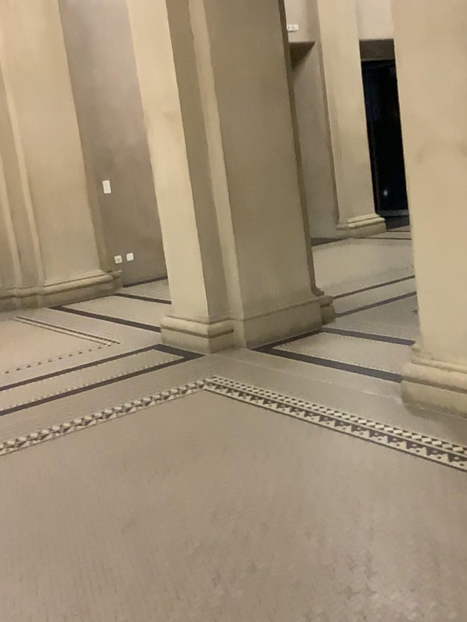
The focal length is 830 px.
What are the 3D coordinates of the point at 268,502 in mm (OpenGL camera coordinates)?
(142, -749, -3306)

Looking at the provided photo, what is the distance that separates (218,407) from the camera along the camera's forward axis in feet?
15.0

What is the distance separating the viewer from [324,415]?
13.9 ft

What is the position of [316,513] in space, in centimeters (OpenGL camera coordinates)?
(31, -76, -315)

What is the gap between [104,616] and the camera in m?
2.68

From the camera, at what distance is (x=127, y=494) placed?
3.58 meters

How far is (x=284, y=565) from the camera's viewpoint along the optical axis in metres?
2.81

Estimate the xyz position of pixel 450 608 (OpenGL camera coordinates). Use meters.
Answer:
(0.63, -0.86, -2.43)

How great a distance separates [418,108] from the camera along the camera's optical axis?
3917 millimetres

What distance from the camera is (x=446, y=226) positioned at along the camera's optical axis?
395cm

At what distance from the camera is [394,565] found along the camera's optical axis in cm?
271

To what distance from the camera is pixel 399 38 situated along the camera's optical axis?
3.91 meters
